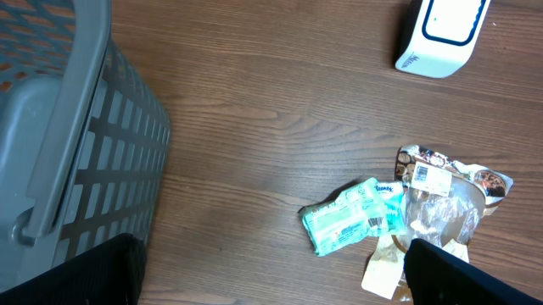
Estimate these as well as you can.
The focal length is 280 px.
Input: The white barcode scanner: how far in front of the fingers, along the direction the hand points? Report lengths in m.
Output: 0.345m more.
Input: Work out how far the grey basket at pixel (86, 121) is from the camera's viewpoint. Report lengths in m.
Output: I'd estimate 0.155m.
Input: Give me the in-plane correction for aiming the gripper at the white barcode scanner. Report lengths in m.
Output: You'd go 0.235m to the right and 0.067m up.
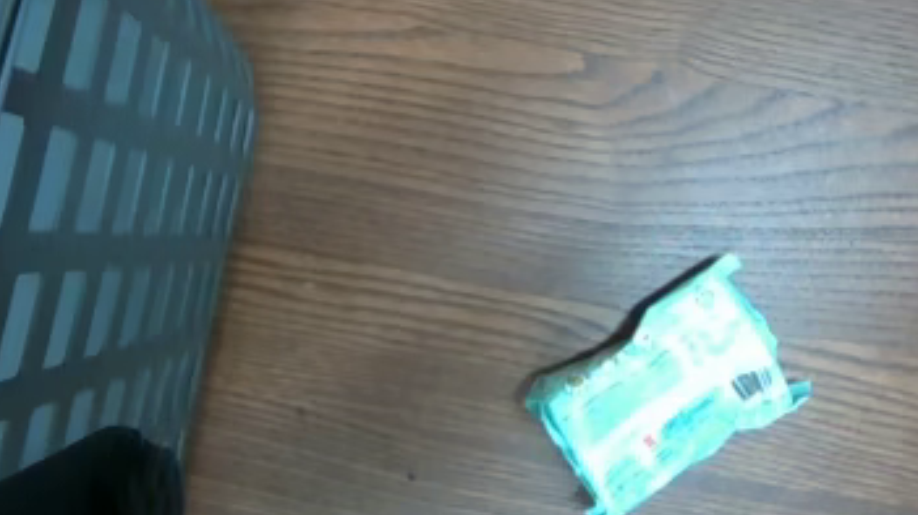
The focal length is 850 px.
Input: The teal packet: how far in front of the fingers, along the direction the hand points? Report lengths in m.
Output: 0.230m more.
